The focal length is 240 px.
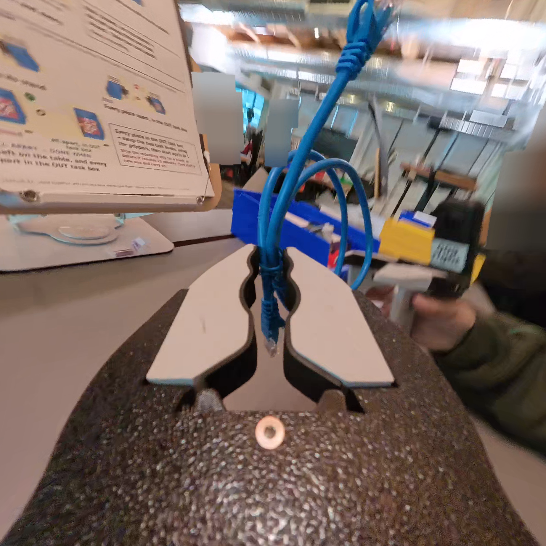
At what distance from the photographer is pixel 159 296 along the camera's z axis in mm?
306

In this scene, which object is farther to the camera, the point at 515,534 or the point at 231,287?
the point at 231,287

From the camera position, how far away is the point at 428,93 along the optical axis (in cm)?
480.2

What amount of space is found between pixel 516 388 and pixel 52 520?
0.40 m

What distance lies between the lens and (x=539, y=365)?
0.903 ft

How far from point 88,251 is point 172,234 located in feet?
0.52

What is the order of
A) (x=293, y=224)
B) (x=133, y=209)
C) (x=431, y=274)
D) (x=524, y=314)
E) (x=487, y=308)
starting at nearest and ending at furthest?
(x=431, y=274)
(x=133, y=209)
(x=293, y=224)
(x=487, y=308)
(x=524, y=314)

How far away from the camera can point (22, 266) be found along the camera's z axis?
27.1 cm

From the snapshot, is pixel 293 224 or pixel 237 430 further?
pixel 293 224

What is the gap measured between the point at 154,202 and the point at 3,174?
125 mm

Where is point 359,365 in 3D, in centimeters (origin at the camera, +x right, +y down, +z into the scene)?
(2.4, 2.6, 6.7)

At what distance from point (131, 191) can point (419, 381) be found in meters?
0.32

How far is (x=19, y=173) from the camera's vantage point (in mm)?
202

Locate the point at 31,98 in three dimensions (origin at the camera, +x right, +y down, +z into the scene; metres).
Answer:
(-0.218, -0.158, 0.212)

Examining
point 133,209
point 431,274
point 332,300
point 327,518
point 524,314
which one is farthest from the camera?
point 524,314

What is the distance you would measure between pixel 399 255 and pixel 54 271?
832mm

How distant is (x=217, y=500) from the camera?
1.62 inches

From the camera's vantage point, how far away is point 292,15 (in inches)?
131.79

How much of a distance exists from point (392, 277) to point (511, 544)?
0.622 ft

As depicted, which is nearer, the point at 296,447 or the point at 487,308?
the point at 296,447

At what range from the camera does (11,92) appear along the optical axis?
202 millimetres

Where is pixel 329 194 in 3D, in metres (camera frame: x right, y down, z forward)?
(1.031, -1.429, 4.298)

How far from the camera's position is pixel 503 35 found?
2.44 m
